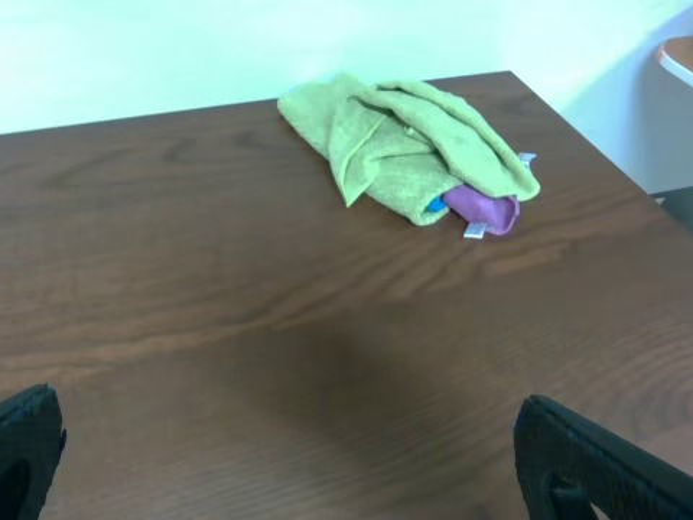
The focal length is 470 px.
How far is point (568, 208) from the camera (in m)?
0.543
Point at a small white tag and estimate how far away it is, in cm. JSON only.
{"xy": [477, 228], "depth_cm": 49.3}
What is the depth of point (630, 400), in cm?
39.6
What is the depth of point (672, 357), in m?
0.425
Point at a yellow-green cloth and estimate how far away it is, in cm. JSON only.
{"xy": [406, 142], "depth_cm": 49.8}
